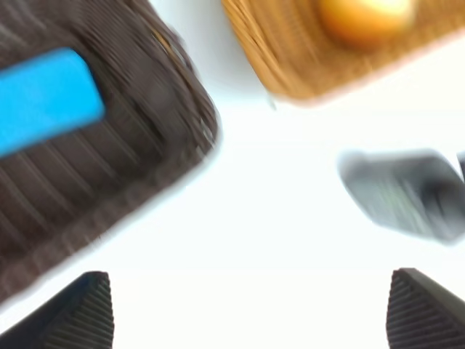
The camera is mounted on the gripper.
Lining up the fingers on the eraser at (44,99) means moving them 13.0 centimeters left and 0.8 centimeters up.
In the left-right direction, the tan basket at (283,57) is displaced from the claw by 3.4 centimeters right.
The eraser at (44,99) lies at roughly 29.6 centimeters from the camera.
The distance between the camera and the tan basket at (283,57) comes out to 33.6 centimeters.
